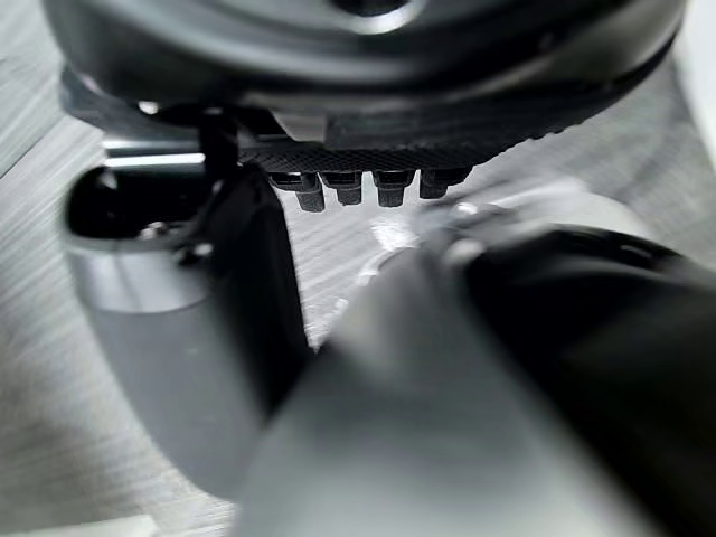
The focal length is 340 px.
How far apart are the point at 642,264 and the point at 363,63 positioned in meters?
0.259

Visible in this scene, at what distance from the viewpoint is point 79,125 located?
70.3cm

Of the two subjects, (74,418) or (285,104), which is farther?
(74,418)

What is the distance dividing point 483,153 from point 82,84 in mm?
69

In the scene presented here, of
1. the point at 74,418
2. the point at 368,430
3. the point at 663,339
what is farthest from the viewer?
the point at 74,418

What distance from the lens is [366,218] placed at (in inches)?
24.83

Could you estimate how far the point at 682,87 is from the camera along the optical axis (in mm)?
501

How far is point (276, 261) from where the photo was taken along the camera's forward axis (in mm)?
60

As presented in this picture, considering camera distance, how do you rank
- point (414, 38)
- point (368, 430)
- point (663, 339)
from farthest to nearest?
point (663, 339) → point (368, 430) → point (414, 38)

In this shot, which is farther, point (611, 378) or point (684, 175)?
point (684, 175)

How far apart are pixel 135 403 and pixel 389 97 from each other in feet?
0.201

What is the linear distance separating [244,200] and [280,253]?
0.011 metres

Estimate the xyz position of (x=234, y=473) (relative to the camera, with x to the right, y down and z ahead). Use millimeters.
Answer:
(-24, 37, 62)

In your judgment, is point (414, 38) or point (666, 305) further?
point (666, 305)

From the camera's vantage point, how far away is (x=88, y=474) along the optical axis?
1014mm

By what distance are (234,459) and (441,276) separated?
0.085 meters

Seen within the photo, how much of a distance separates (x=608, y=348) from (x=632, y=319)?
0.016 m

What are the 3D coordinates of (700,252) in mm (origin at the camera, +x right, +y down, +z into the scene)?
(564, -32, 550)

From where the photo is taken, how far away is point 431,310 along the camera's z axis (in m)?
0.093

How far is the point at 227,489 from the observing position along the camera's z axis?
0.063 metres

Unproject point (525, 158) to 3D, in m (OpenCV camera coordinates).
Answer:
(0.271, -0.189, 0.562)

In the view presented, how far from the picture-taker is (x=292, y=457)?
0.060 metres

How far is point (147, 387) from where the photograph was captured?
0.052 meters
